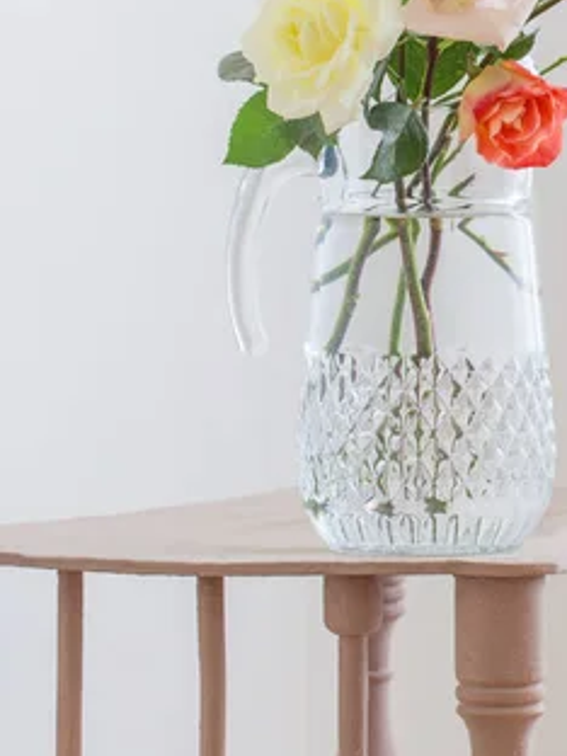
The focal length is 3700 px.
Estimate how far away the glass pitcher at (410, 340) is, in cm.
192.0
